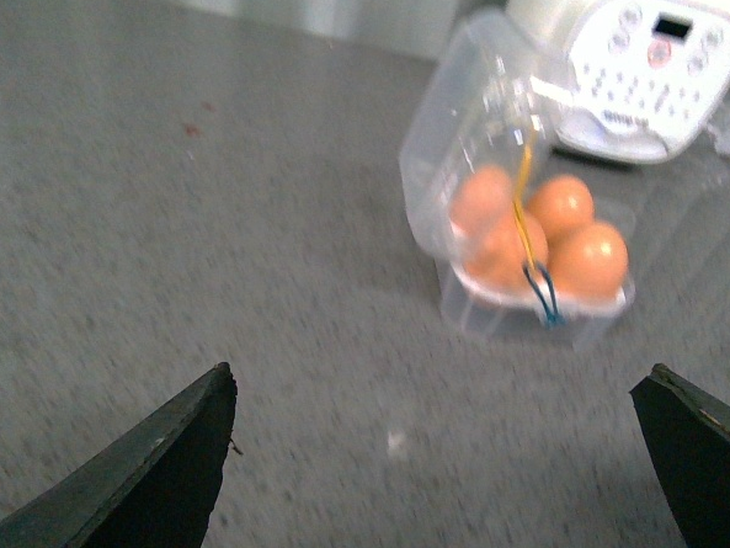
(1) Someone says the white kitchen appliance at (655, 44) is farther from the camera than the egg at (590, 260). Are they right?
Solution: yes
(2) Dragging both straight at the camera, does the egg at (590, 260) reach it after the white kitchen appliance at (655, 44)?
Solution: no
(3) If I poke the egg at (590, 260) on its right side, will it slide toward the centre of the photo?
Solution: yes
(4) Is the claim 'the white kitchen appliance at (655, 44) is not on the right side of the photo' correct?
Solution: no
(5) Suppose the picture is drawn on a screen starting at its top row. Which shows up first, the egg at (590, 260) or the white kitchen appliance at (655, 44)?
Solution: the white kitchen appliance
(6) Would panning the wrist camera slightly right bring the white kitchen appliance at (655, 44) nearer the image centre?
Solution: yes
